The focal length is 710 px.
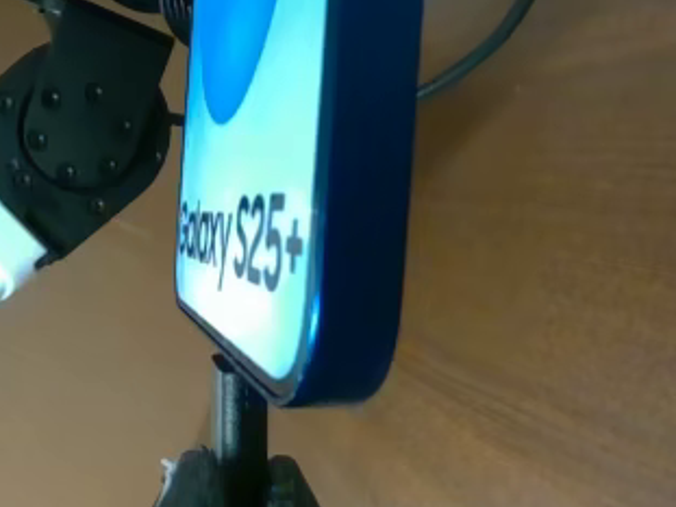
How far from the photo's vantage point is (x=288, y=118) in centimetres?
6.4

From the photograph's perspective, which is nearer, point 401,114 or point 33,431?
point 401,114

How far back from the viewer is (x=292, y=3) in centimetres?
6.4

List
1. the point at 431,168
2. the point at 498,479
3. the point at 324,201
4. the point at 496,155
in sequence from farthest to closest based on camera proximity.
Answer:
the point at 431,168
the point at 496,155
the point at 498,479
the point at 324,201

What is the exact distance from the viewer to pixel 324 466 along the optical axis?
626 millimetres

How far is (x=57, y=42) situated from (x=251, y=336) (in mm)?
189

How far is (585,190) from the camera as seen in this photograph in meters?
0.485

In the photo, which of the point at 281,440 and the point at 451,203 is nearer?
the point at 451,203

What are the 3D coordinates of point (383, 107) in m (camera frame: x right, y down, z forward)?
(0.004, -0.012, 0.057)

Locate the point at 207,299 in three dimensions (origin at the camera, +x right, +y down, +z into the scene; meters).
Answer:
(-0.017, 0.006, 0.089)

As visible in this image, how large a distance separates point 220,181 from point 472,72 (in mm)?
637

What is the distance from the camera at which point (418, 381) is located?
560 millimetres

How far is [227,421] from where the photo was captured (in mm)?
90

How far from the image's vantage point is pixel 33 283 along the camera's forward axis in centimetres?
82.7

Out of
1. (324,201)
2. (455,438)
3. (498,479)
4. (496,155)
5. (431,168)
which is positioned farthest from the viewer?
(431,168)

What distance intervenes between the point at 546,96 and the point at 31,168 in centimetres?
44.4

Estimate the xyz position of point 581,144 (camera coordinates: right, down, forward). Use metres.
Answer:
(0.167, -0.076, 0.509)

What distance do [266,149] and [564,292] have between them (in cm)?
42.3

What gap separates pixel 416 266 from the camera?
0.634 metres

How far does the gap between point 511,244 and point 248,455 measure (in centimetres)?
46.3

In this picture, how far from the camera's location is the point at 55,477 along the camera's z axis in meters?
0.874

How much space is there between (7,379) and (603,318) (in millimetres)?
701

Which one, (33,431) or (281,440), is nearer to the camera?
(281,440)
